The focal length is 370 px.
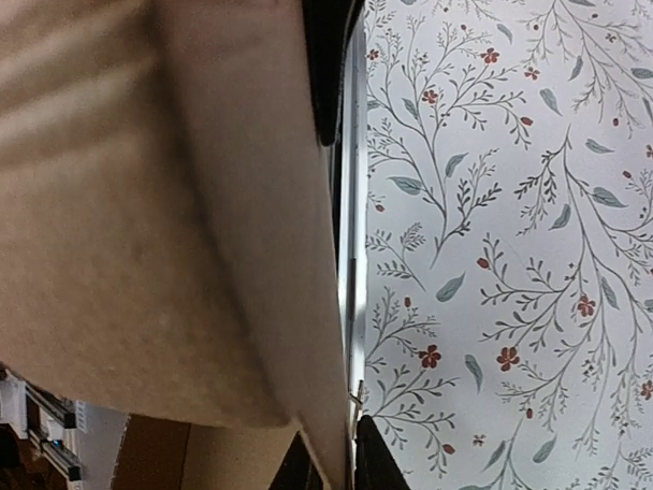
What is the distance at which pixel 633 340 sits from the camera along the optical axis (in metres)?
0.203

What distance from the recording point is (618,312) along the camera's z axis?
21.4 cm

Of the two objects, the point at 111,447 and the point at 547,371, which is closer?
the point at 547,371

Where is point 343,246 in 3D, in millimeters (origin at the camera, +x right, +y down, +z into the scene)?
(15, 1, 339)

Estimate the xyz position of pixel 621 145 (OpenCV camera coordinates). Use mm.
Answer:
(248, -83, 231)

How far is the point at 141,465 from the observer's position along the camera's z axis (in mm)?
131

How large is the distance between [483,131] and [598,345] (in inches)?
8.02

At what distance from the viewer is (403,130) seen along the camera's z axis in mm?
331

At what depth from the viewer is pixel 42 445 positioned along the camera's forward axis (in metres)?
0.545

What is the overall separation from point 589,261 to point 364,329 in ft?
0.641

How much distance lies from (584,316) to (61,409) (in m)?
0.796

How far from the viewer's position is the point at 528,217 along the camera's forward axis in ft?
0.862

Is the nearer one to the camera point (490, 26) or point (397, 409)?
point (397, 409)

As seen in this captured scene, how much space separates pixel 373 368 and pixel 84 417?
547 mm

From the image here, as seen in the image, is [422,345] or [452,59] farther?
[452,59]

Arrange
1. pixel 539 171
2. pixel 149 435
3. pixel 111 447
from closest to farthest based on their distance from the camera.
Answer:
pixel 149 435, pixel 539 171, pixel 111 447

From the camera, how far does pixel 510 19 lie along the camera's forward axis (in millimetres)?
298

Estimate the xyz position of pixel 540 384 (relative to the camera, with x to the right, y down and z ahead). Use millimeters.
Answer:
(162, 106, 232)

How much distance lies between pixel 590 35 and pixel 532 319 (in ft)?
0.926

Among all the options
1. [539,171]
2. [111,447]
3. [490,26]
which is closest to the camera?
[539,171]

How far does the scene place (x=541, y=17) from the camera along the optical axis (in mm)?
281

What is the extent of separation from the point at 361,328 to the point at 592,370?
0.196m

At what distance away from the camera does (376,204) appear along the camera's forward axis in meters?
0.329
